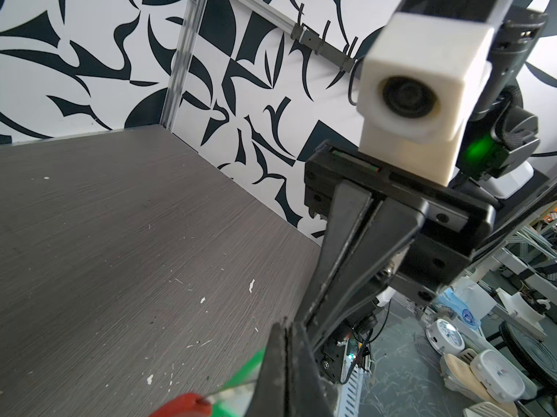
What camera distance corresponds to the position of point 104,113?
688 millimetres

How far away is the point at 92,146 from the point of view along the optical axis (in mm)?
632

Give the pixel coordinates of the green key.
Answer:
(248, 369)

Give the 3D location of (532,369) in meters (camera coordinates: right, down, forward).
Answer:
(1.225, 0.727, 1.185)

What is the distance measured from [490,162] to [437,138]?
16.6cm

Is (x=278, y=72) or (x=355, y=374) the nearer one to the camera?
(x=355, y=374)

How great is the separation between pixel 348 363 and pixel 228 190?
0.522m

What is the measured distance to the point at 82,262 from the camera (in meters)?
0.423

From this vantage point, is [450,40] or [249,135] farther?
[249,135]

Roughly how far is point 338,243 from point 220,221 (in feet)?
1.833

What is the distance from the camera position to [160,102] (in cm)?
83.5

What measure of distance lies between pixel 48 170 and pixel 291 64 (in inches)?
24.32

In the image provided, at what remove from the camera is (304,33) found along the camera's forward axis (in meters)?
0.620

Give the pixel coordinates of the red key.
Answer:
(179, 407)

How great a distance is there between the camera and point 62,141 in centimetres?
59.6

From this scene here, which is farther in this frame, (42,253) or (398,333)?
(398,333)

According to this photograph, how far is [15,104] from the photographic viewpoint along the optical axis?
51.6 cm

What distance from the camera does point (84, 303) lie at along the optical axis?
38.5cm

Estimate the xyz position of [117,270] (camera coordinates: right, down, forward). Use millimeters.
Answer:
(-277, 100, 441)
